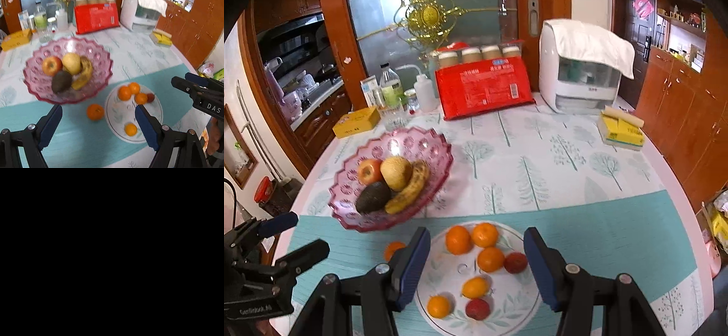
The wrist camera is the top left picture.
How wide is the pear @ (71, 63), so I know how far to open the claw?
5.6 cm.

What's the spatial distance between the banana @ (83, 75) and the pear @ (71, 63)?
5.1 cm.

